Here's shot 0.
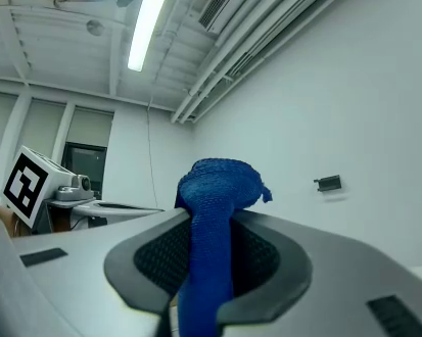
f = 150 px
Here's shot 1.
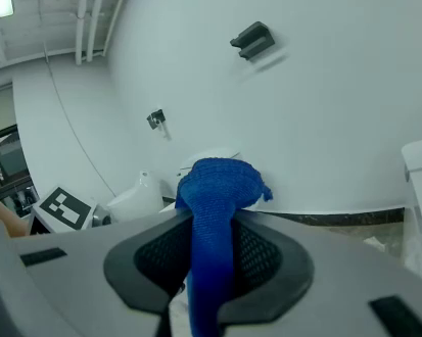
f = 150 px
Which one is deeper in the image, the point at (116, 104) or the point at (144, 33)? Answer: The point at (116, 104)
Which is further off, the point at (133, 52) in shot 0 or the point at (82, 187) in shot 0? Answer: The point at (133, 52) in shot 0
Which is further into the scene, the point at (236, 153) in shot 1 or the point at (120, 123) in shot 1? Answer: The point at (120, 123) in shot 1
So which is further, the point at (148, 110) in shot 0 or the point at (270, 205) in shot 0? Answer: The point at (148, 110) in shot 0
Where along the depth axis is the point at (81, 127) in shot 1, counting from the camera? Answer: Roughly 1.70 m
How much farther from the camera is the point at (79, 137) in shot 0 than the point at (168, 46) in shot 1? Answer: 1.14 m
